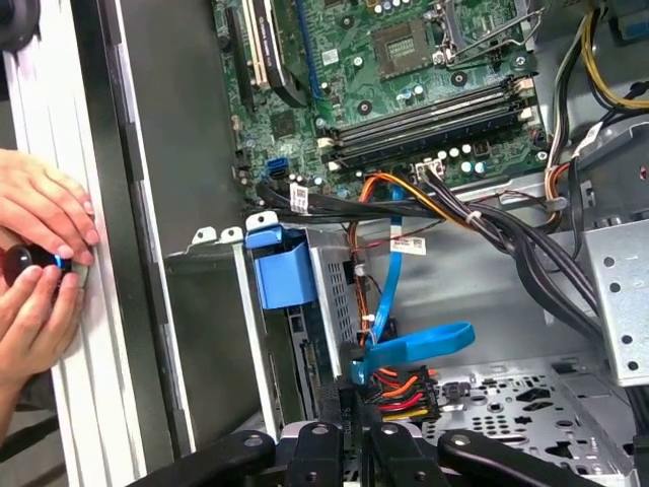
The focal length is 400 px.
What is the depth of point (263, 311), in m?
0.21
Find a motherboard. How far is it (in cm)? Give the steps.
Location: (348, 90)
Edges: (230, 103), (532, 85)
Span in the image = √((532 - 230)² + (103 - 85)²) = 303 px
Physical span ≈ 24.7 cm
Distance = focal length × physical span / span in the image = 400 × 24.7 / 303 = 32.6 cm
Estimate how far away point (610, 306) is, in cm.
15.3
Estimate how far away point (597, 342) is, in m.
0.18
